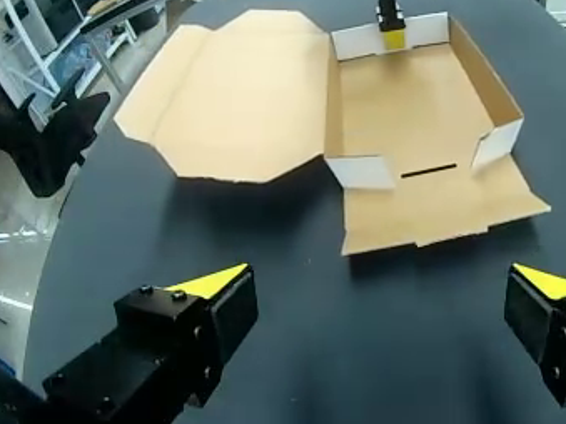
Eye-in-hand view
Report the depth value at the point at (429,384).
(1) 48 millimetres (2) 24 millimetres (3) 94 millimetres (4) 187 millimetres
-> (4) 187 millimetres
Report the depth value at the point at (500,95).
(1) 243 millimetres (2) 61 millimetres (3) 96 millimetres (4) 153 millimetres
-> (1) 243 millimetres
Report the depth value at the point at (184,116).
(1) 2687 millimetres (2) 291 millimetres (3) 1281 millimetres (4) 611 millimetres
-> (2) 291 millimetres
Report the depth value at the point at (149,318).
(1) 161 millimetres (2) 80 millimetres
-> (2) 80 millimetres
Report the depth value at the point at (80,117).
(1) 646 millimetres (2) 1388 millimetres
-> (2) 1388 millimetres
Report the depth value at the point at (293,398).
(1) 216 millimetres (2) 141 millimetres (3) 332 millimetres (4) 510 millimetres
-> (1) 216 millimetres
